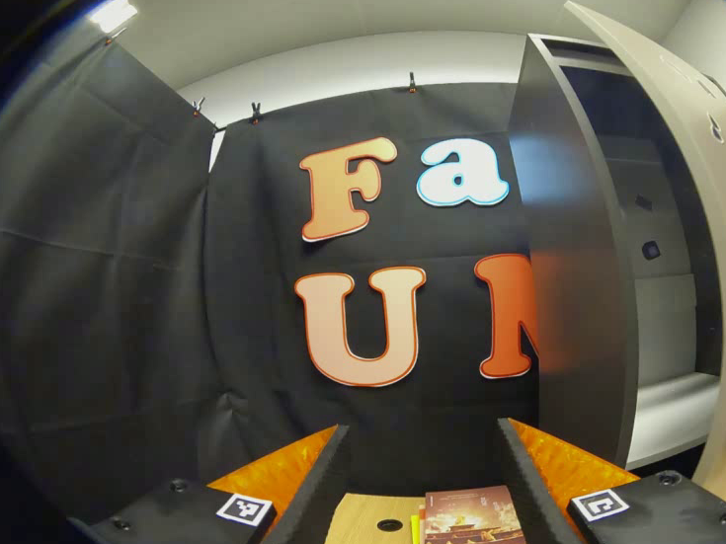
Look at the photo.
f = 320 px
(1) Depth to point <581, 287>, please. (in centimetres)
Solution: Roughly 31 centimetres.
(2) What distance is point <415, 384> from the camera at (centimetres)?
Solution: Maybe 65 centimetres.
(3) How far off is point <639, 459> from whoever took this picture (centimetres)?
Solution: The depth is 16 centimetres.
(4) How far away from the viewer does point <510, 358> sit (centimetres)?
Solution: The depth is 59 centimetres.
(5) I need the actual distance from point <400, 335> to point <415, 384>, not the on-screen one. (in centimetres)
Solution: I get 13 centimetres.
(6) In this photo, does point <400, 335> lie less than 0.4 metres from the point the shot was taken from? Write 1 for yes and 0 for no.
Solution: 0
